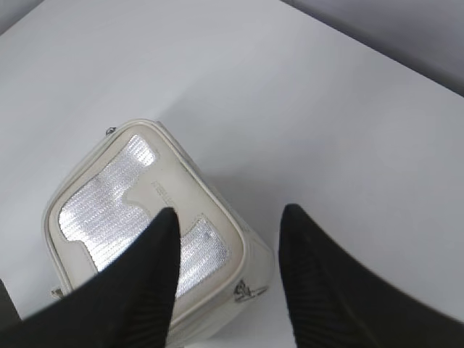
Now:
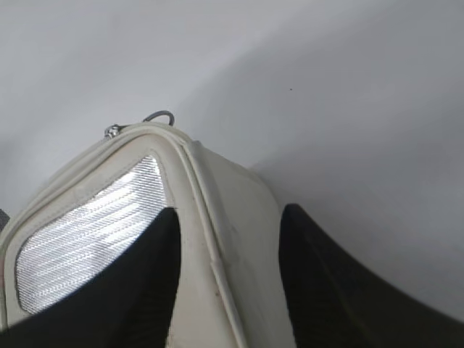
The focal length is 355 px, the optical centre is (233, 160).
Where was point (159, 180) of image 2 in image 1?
[142, 146]
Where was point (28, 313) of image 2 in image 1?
[70, 242]
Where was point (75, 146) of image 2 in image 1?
[49, 195]
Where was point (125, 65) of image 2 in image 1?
[83, 132]
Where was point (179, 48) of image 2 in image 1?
[122, 114]
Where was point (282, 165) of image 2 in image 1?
[204, 162]
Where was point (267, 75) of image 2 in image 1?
[183, 116]
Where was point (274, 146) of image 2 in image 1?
[197, 153]
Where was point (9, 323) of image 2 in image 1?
[57, 256]
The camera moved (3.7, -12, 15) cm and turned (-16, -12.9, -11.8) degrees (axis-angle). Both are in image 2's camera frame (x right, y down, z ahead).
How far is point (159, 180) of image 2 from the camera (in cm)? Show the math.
In image 1: (142, 146)
Lens distortion: small
Without the rotation = (142, 146) rotated by (16, 12.9, 11.8) degrees = (236, 34)
Disparity in y = 34 - 180 = -146 px
Pixels from centre = 34 - 160 = -126 px
Depth = (focal length × move down - pixels from centre × move ahead) / disparity = (355 × (-12) - (-126) × 15) / (-146) = (-4260 - (-1890)) / (-146) = -2370 / (-146) = 16.2 cm
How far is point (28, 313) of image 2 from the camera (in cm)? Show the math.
In image 1: (70, 242)
Lens distortion: small
Without the rotation = (70, 242) rotated by (16, 12.9, 11.8) degrees = (158, 115)
Disparity in y = 115 - 313 = -198 px
Pixels from centre = 115 - 160 = -45 px
Depth = (focal length × move down - pixels from centre × move ahead) / disparity = (355 × (-12) - (-45) × 15) / (-198) = (-4260 - (-675)) / (-198) = -3585 / (-198) = 18.1 cm
